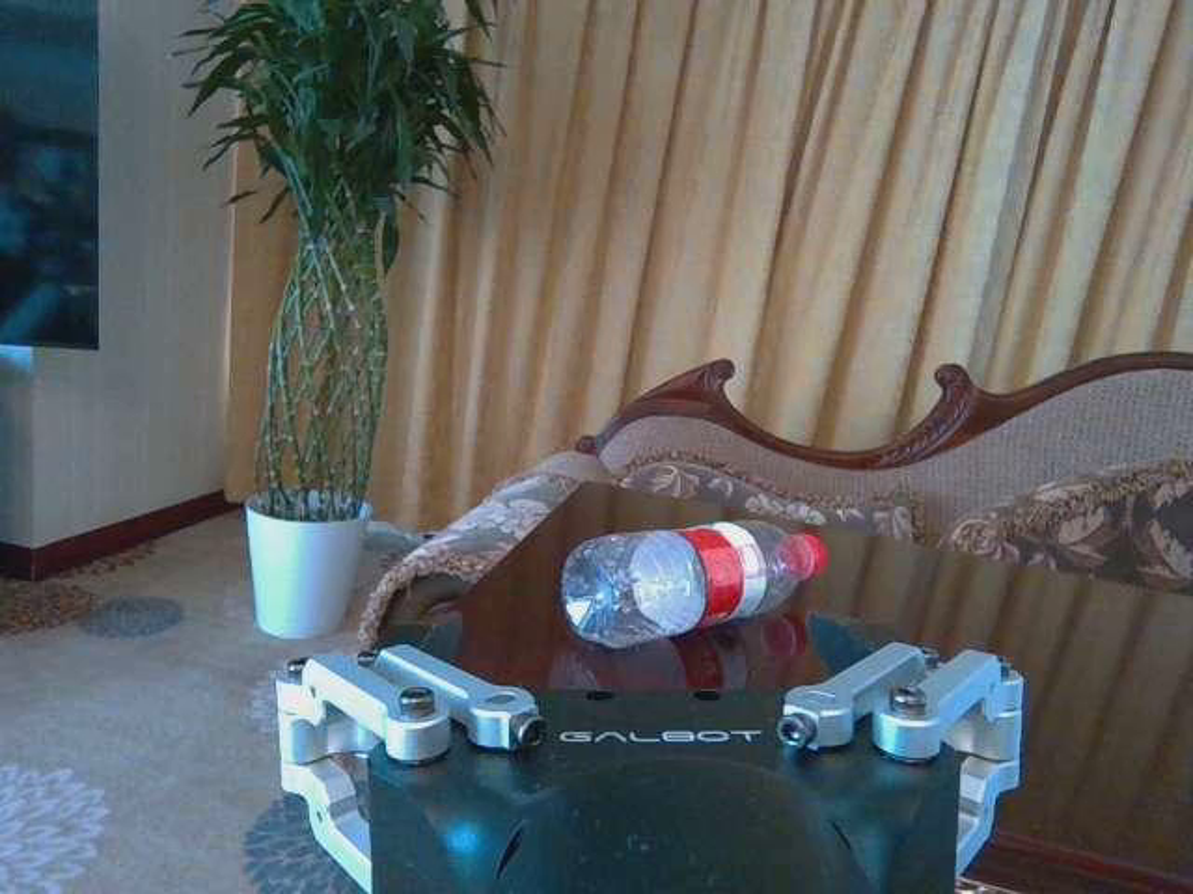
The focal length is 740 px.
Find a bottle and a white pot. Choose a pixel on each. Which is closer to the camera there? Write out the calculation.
Bottle: pixel (636, 587), depth ≈ 40.5 cm
White pot: pixel (304, 563), depth ≈ 191.6 cm
Depths: 40.5 < 191.6
Closer to the camera: bottle
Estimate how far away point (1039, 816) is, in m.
0.327
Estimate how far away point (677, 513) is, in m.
0.711
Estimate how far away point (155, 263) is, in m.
2.290
